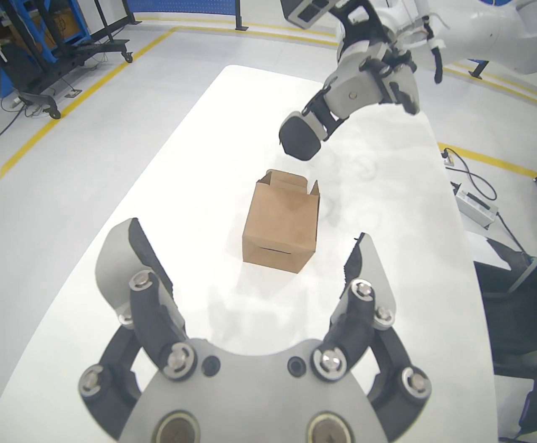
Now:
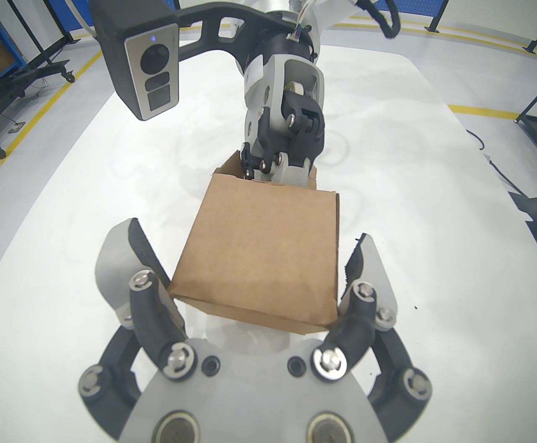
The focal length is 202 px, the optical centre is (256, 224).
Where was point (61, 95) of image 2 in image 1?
[117, 72]
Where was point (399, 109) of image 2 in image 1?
[402, 159]
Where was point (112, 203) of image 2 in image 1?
[193, 187]
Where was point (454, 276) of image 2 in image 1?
[401, 278]
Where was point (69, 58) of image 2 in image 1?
[129, 38]
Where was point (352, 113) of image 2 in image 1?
[364, 156]
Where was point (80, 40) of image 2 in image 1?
[142, 23]
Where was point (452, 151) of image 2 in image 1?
[431, 198]
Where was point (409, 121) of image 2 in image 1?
[406, 169]
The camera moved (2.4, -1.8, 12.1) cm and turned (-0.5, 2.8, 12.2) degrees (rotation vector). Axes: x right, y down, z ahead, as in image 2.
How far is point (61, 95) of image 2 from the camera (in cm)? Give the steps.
Same point in image 1: (117, 72)
Lens distortion: too large to triangulate
Estimated depth ≈ 158.2 cm
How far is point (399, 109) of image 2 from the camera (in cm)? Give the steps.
Same point in image 1: (402, 159)
Lens distortion: too large to triangulate
Estimated depth ≈ 31.9 cm
